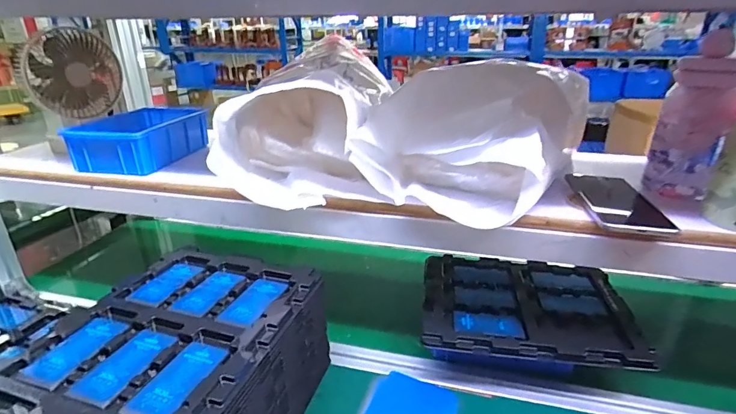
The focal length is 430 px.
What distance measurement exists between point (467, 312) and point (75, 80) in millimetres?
732

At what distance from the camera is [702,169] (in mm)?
502

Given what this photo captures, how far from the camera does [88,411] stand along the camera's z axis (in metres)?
0.344

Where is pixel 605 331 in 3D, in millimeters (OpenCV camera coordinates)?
(314, 165, 567)

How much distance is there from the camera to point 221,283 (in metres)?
0.515

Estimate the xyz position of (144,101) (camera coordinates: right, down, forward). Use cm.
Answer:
(-51.6, -24.3, 98.9)

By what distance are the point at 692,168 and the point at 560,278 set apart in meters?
0.232

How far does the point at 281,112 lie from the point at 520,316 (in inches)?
18.84

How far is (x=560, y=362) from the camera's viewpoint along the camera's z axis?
0.523 meters

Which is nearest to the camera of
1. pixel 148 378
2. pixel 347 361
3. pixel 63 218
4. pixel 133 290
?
pixel 148 378

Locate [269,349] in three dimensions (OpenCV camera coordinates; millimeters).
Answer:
(-98, 142, 427)

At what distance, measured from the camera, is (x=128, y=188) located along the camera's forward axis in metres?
0.629

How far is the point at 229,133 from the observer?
22.57 inches

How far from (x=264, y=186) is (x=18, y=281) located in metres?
0.536

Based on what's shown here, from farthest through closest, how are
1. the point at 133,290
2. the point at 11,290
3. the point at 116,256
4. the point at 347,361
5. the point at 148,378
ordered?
the point at 116,256, the point at 11,290, the point at 347,361, the point at 133,290, the point at 148,378

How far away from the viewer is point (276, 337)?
0.439 m

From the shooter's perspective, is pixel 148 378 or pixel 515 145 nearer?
pixel 148 378

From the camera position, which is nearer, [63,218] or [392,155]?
[392,155]

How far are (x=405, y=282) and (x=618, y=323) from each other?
0.348 m

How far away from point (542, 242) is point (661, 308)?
0.461 m

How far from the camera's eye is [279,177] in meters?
0.594

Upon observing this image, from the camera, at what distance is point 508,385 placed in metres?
0.558

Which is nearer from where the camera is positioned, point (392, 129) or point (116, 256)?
point (392, 129)
